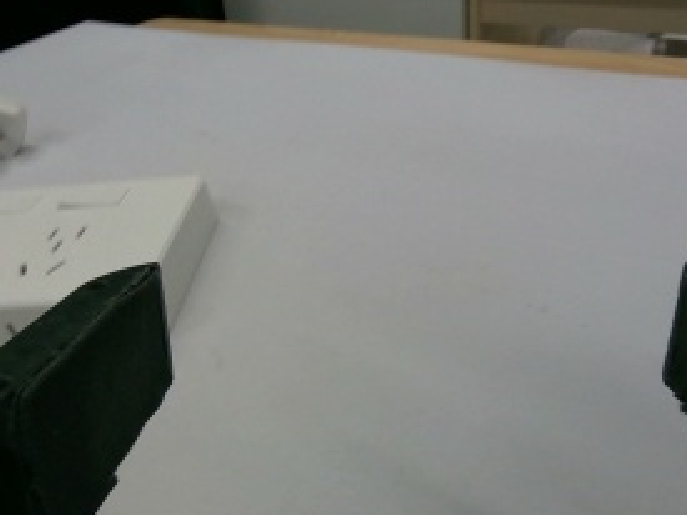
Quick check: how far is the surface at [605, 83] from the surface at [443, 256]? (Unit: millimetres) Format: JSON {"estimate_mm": 200}
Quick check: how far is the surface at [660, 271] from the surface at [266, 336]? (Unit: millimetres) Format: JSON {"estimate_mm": 150}
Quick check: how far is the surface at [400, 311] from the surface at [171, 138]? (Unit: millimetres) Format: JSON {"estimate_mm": 225}
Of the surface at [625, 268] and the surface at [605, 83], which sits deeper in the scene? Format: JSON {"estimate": "surface at [605, 83]"}
